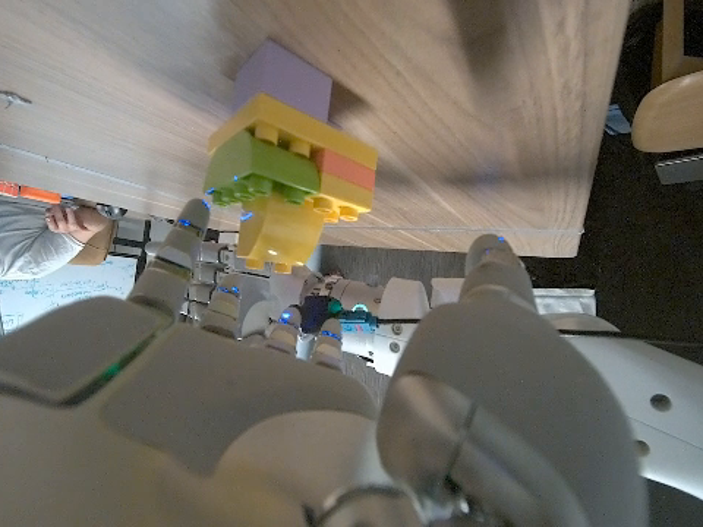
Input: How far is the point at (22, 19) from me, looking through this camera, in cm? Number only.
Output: 12.7
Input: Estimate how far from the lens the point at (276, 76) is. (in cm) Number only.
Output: 12.7
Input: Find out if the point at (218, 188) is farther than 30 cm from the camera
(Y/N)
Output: N
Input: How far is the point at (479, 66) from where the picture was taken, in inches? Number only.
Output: 5.0
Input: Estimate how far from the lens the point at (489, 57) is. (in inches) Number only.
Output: 4.8
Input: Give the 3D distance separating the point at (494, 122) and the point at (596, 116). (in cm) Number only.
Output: 4.2
